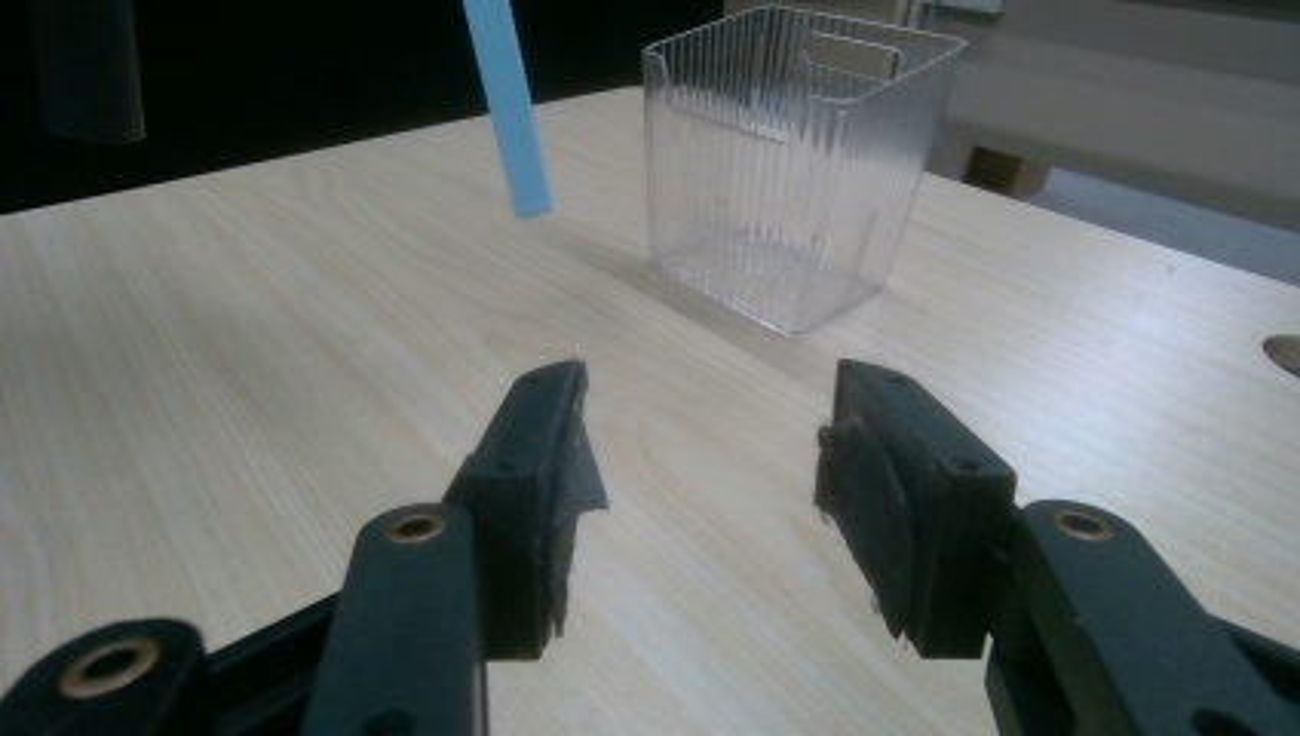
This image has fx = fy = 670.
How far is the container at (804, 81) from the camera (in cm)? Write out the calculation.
True size ~ 12.5 cm
Edge pixels: (647, 111), (909, 198)
Apparent size = sqrt((909 - 647)**2 + (198 - 111)**2) = 276 px
Depth = focal length * true size / apparent size = 670 * 12.5 / 276 = 30.3 cm
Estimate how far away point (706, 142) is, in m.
0.284
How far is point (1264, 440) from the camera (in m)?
0.256
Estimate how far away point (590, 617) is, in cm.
18.7
